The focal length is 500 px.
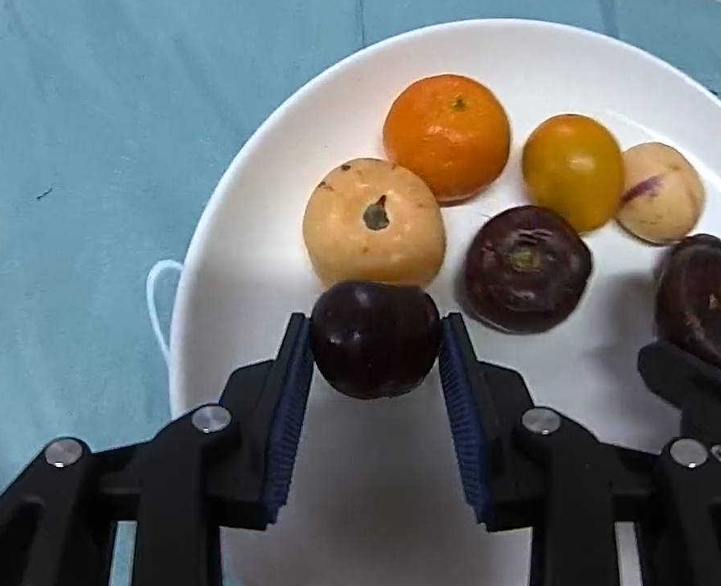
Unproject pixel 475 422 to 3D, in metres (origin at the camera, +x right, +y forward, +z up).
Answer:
(0.020, 0.086, -0.024)

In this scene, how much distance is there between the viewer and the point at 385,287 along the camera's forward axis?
4.68 inches

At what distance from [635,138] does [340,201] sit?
0.439ft

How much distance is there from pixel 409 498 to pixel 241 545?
5.5 centimetres

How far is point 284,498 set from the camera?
3.23 inches

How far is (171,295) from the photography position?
16.8 centimetres

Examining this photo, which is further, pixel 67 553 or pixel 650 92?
pixel 650 92

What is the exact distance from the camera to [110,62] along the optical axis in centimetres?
20.0

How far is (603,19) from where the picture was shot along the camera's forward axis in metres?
0.220

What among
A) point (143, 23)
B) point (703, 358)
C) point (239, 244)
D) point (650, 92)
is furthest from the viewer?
point (143, 23)

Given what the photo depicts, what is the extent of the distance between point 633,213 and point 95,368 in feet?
0.661

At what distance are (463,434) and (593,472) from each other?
0.093 feet

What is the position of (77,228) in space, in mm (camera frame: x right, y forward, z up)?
(-113, 175, 21)

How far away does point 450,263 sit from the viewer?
0.171 m

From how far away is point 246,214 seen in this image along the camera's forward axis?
149mm

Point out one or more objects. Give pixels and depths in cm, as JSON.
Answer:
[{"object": "pale peach-coloured fruit", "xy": [374, 224], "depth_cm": 14.3}, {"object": "small dark plum", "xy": [376, 340], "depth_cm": 11.2}, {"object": "dark purple fruit", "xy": [526, 271], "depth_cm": 14.9}, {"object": "yellow fruit", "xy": [573, 171], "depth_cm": 15.1}, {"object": "white plate", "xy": [536, 66], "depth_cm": 17.8}, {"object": "blue patterned tablecloth", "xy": [50, 130], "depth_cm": 18.8}]

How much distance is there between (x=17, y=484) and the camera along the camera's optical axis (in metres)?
0.062

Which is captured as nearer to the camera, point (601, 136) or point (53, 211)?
point (601, 136)
